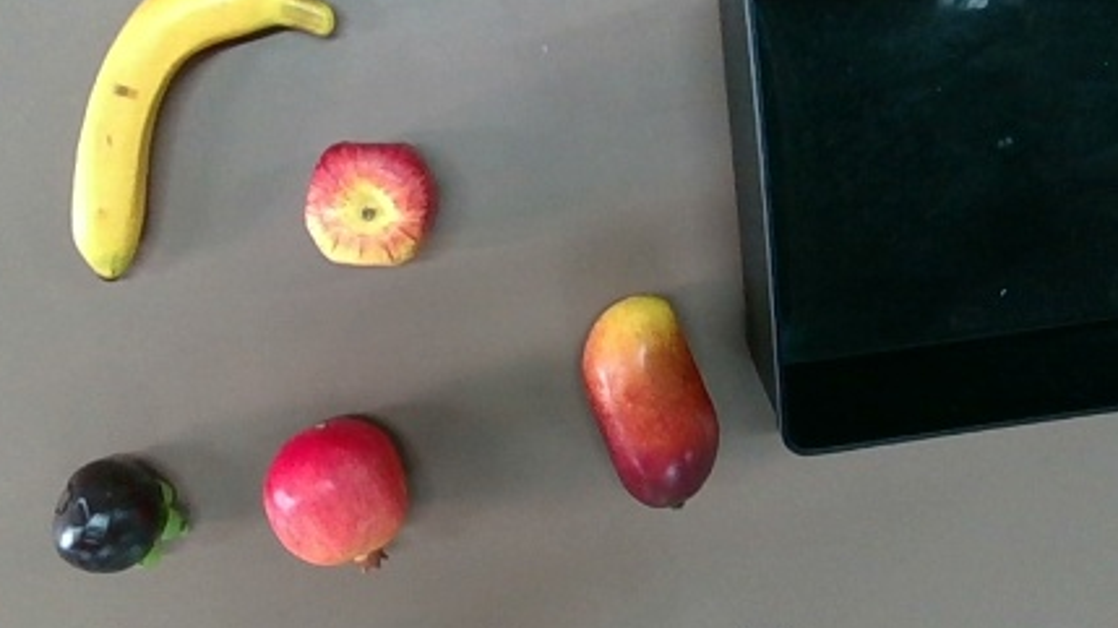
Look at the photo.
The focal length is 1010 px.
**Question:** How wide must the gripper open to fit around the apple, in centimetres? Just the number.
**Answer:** 6.5

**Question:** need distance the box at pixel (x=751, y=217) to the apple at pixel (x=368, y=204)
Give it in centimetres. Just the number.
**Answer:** 19.1

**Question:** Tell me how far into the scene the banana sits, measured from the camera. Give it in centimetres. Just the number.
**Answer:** 51.6

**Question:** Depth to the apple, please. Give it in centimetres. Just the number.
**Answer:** 50.1

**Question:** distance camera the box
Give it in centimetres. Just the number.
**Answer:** 50.5

